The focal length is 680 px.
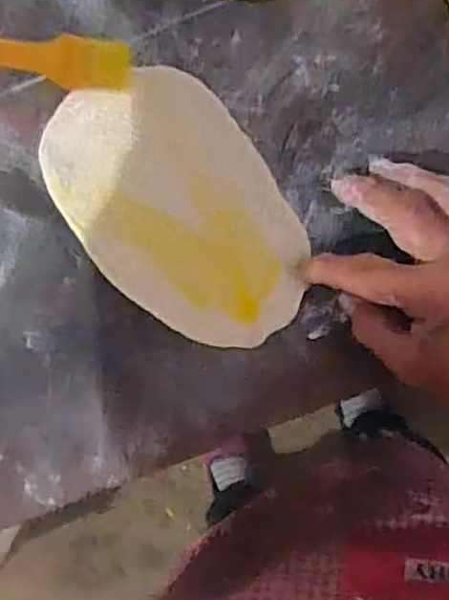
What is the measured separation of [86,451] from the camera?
15.50 inches

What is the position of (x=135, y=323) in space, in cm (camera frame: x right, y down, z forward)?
(-5.0, 1.6, 39.0)

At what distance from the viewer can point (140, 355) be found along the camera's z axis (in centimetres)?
39.0

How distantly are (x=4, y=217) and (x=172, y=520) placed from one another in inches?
35.17

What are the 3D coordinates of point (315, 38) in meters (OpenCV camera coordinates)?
(0.050, -0.135, 0.385)

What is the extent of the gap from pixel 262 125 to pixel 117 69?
0.082m

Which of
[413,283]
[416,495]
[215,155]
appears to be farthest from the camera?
[416,495]

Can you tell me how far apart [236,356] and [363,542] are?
0.776ft

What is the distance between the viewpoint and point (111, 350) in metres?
0.393

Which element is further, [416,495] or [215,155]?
[416,495]

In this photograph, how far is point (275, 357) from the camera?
15.09 inches

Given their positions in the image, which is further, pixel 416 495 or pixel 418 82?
pixel 416 495

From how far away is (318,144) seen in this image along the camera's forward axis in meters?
0.386

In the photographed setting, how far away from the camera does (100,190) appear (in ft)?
1.284

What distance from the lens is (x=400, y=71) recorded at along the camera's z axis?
381mm

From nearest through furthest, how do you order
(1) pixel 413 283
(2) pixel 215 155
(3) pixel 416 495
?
(1) pixel 413 283 < (2) pixel 215 155 < (3) pixel 416 495

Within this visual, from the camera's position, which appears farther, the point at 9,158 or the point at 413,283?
the point at 9,158

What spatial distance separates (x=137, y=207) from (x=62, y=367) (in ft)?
0.331

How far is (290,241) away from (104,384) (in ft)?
0.438

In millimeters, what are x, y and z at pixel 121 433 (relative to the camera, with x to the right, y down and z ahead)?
(-59, 79, 392)

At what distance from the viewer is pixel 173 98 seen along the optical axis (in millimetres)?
382

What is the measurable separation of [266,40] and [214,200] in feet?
0.289

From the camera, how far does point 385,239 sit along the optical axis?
35.4 centimetres
